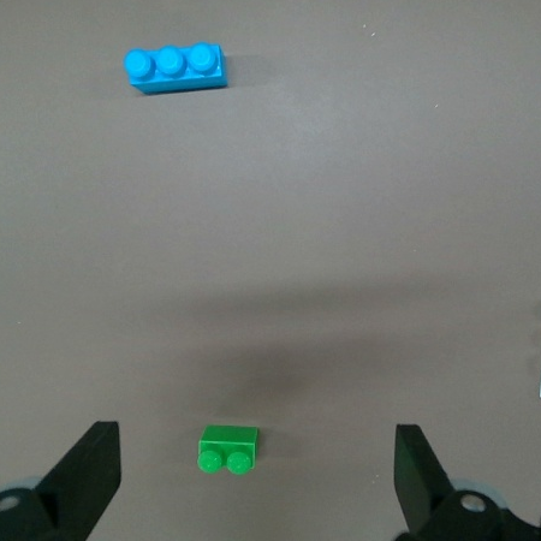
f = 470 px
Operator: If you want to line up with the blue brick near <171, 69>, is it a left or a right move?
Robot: Left, that's it.
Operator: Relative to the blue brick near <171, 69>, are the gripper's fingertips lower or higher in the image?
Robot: In the image, the gripper's fingertips appear lower than the blue brick near <171, 69>.
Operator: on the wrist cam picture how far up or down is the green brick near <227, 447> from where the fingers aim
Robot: Estimate: 0.178m down.
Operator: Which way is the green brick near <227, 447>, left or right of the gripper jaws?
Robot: Left.
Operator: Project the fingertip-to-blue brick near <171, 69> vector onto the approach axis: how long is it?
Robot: 0.310m forward.
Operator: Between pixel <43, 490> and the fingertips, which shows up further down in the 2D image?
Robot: In the 2D image, pixel <43, 490> appears further down.
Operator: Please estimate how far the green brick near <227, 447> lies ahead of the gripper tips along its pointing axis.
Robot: I'd say 0.334m.
